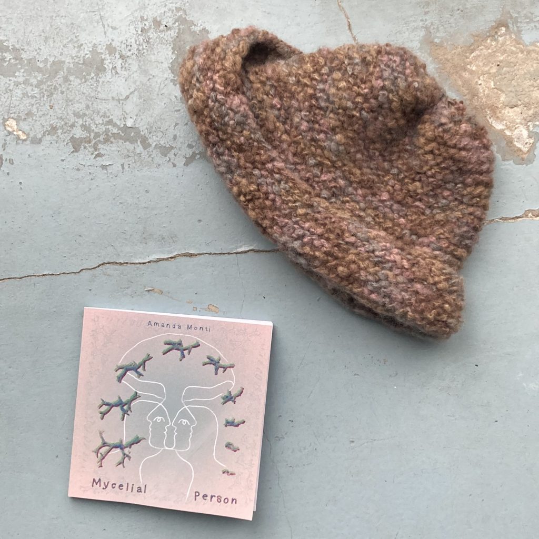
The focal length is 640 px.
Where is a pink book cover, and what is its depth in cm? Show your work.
Pixel: (170, 410)
Edge pixels: (159, 313), (181, 509)
Apparent span = √((181 − 159)² + (509 − 313)²) = 197 px
True span ≈ 14.8 cm
Depth = focal length × true span ÷ apparent span = 640 × 14.8 ÷ 197 = 48.1 cm
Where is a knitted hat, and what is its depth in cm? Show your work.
Pixel: (347, 167)
Edge pixels: (211, 40), (462, 281)
Apparent span = √((462 − 211)² + (281 − 40)²) = 348 px
True span ≈ 25.0 cm
Depth = focal length × true span ÷ apparent span = 640 × 25.0 ÷ 348 = 46.0 cm
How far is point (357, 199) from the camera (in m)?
0.468
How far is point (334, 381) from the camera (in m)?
0.480
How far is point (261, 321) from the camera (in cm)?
47.8
